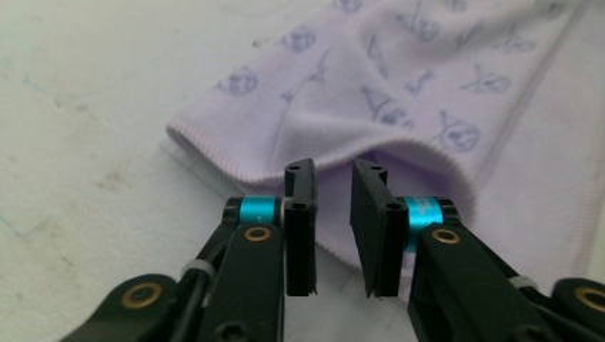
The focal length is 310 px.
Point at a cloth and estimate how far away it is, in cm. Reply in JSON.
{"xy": [391, 84], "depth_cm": 18.7}
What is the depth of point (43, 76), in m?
0.188
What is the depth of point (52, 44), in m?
0.202
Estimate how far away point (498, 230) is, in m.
0.154
